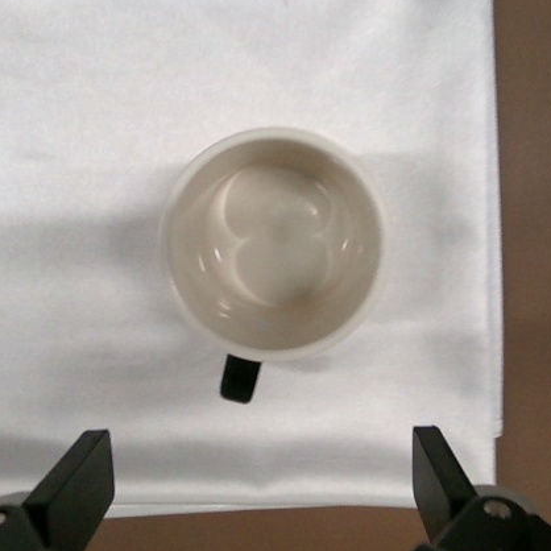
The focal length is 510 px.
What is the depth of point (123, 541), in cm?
30.5
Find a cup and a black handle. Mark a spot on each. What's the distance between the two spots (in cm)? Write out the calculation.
Cup: at (272, 235), depth ≈ 29.0 cm
Black handle: at (239, 378), depth ≈ 27.0 cm
Gap in the image plane ≈ 7.8 cm
Depth gap = 29.0 − 27.0 = 2.0 cm
Straight-line distance = √(gap in the image plane² + depth gap²) = √(7.8² + 2.0²) = 8.1 cm
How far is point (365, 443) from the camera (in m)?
0.29
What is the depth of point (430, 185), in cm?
28.7
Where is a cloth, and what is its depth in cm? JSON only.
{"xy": [54, 70], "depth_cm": 28.4}
